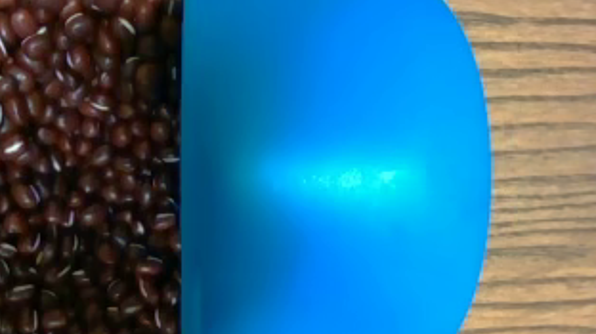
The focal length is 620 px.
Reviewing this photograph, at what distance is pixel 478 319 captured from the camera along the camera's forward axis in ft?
0.821

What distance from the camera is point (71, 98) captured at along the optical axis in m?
0.143

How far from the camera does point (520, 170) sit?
250 millimetres

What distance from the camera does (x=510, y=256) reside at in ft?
0.830

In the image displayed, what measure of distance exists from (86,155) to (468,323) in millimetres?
169

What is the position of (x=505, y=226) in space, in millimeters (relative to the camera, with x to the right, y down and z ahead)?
(78, 23, 250)

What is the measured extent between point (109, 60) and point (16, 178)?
3.6cm

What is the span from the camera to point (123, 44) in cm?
14.7

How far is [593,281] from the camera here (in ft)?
0.890

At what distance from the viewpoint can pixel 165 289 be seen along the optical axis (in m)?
0.159

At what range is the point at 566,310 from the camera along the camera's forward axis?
0.879ft

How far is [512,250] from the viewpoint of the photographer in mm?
253

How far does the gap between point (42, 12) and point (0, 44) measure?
0.041 ft

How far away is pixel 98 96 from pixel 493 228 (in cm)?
16.4

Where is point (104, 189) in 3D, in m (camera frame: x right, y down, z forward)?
(-0.048, 0.006, 0.148)

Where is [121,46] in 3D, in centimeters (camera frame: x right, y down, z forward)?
(-4.3, -2.9, 14.6)
